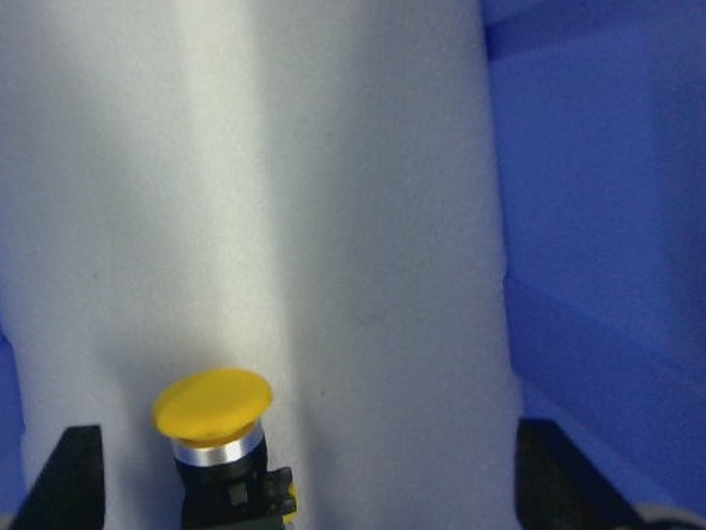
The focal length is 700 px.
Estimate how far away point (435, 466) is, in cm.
24.3
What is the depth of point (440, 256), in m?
0.237
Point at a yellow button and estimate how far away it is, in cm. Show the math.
Position in the image: (211, 408)
Edges: (154, 423), (272, 395)
Size in pixels = √((272 − 154)² + (423 − 395)²) = 121 px
True size ≈ 3.7 cm
Depth = focal length × true size / size in pixels = 700 × 3.7 / 121 = 21.4 cm
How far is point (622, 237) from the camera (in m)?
0.170
